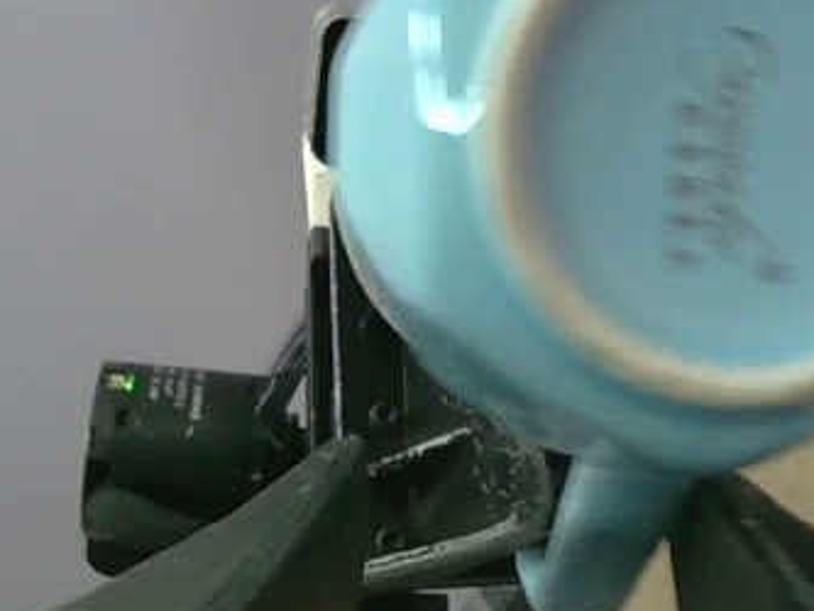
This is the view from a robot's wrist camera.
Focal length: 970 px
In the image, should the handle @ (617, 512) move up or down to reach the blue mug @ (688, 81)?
Up

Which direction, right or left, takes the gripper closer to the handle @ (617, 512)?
Right

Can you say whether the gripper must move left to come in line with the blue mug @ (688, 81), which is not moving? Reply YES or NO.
NO

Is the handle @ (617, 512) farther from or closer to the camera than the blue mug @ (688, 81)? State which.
Farther

